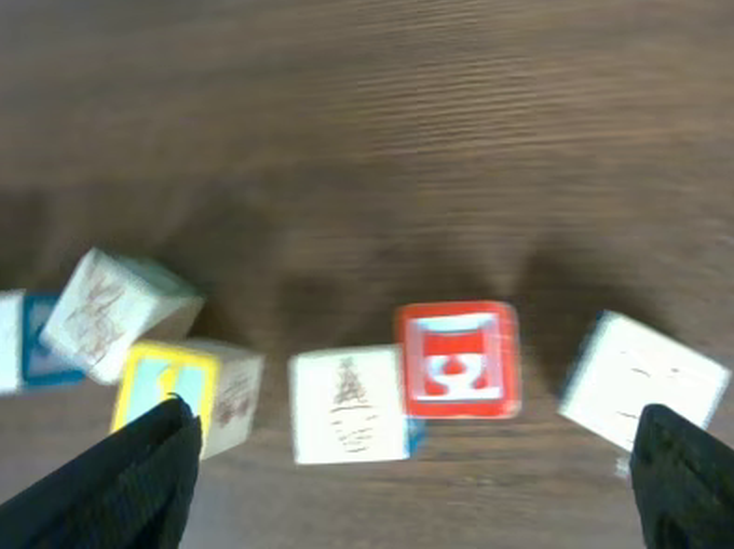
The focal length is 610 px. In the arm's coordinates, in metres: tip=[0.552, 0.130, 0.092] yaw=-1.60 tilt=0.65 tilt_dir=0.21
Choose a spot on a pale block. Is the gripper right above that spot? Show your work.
Pale block: at (638, 371)
Where the gripper would land: (456, 393)
Offset right in the picture: about 0.046 m
Offset up in the picture: about 0.006 m
Picture right, in the arm's axes = (cos(yaw), sin(yaw)) = (cos(-1.60), sin(-1.60)) = (-0.029, -1.000)
Picture up, in the arm's axes = (-sin(yaw), cos(yaw)) = (1.000, -0.029)
Move = offset right * picture right + offset up * picture up = 0.046 * (-0.029, -1.000) + 0.006 * (1.000, -0.029) = (0.005, -0.046) m
Goal = tip + move = (0.552, 0.130) + (0.005, -0.046) = (0.557, 0.084) m
Distance to move = sqrt(0.005^2 + (-0.046)^2) = 0.046 m
Lined up (within 0.02 m)? 0.046 >= 0.02, so no
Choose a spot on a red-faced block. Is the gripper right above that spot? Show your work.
Red-faced block: at (461, 363)
Where the gripper would land: (456, 393)
Offset right in the picture: about 0.002 m
Offset up in the picture: about 0.007 m
Picture right, in the arm's axes = (cos(yaw), sin(yaw)) = (cos(-1.60), sin(-1.60)) = (-0.029, -1.000)
Picture up, in the arm's axes = (-sin(yaw), cos(yaw)) = (1.000, -0.029)
Move = offset right * picture right + offset up * picture up = 0.002 * (-0.029, -1.000) + 0.007 * (1.000, -0.029) = (0.007, -0.002) m
Goal = tip + move = (0.552, 0.130) + (0.007, -0.002) = (0.559, 0.128) m
Distance to move = sqrt(0.007^2 + (-0.002)^2) = 0.007 m
Lined up (within 0.02 m)? 0.007 < 0.02, so yes
